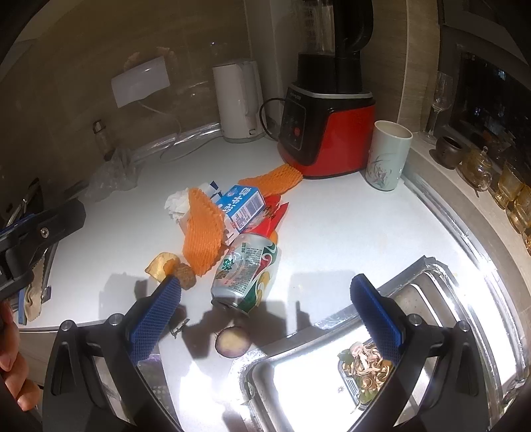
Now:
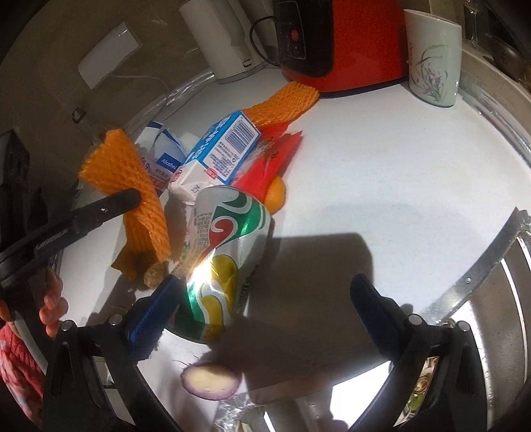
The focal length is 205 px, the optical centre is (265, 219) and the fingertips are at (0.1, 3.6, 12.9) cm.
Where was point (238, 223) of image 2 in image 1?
[272, 257]
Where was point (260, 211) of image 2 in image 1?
[277, 253]
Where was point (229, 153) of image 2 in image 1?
[245, 214]
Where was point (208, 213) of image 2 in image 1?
[259, 249]
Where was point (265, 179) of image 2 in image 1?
[268, 231]
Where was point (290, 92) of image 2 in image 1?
[283, 171]
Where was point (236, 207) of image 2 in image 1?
[271, 249]
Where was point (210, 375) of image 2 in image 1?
[235, 337]
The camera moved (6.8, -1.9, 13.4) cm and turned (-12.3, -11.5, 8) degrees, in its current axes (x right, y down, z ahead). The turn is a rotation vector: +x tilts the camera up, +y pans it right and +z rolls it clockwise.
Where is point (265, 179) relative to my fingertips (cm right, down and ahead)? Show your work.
Same point in image 1: (268, 231)
Lens distortion: small
Without the rotation = (268, 231) rotated by (12.3, 11.5, -8) degrees = (309, 183)
Shift in x = 309 − 265 = 44 px
Pixels from centre = 309 − 265 = 44 px
Depth = (focal length × move right − pixels from centre × move ahead) ÷ shift = (205 × 6.8 − 44 × 13.4) ÷ 44 = (1394 − 589.6) ÷ 44 = 804.4 ÷ 44 = 18.3 cm
Right of the camera = (x − centre x) × depth ÷ focal length = (265 − 265) × 18.3 ÷ 205 = 0.0 cm
Down from the camera = (y − centre y) × depth ÷ focal length = (179 − 219) × 18.3 ÷ 205 = -3.6 cm
From the fingertips = (right, down, depth) − fingertips = (0.0, -3.6, 18.3) − (0.1, 3.6, 12.9) = (-0.1, -7.2, 5.4) cm
Between the fingers? no
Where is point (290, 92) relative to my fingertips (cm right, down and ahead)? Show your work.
Same point in image 1: (283, 171)
Lens distortion: too large to triangulate
Depth ≈ 25.7 cm
Right of the camera ≈ 3.7 cm
Down from the camera ≈ -18.5 cm
From the fingertips = (right, down, depth) − fingertips = (3.7, -18.5, 25.7) − (0.1, 3.6, 12.9) = (3.6, -22.1, 12.8) cm
Between the fingers? no
